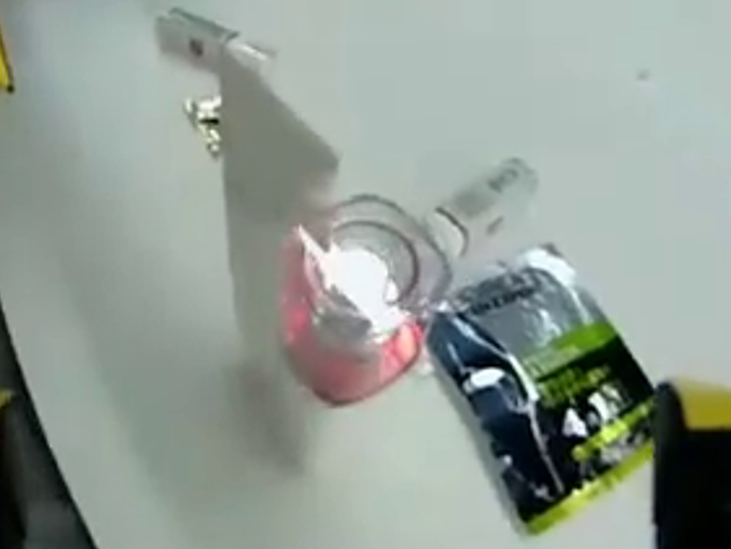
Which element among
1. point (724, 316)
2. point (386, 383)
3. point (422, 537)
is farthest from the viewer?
point (724, 316)

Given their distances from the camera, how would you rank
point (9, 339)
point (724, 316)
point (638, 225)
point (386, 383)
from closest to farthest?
point (386, 383), point (9, 339), point (724, 316), point (638, 225)

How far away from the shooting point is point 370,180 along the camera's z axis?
0.370 metres

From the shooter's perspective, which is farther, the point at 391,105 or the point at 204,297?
the point at 391,105

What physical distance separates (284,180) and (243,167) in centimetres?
2.3

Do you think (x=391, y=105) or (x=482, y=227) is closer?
(x=482, y=227)

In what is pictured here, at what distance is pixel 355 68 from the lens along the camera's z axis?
44.0cm

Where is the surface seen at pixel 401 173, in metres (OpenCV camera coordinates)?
(0.026, -0.071, 0.379)

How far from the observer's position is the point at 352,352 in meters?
0.155

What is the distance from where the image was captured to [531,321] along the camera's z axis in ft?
1.051

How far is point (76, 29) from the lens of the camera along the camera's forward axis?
1.434 ft

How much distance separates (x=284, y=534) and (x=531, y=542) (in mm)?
122

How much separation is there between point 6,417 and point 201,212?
0.858 ft

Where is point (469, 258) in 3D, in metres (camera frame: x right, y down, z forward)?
(0.066, -0.009, 0.343)

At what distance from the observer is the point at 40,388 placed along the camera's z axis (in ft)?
0.852

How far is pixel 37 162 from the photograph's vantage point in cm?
34.3

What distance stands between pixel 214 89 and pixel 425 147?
0.174 metres

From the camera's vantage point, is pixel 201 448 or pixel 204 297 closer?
pixel 201 448

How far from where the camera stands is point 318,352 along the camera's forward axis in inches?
6.22

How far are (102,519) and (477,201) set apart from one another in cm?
27.9

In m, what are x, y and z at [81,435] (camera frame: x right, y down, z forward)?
(-0.144, 0.092, 0.252)

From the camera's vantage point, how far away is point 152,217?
333 millimetres
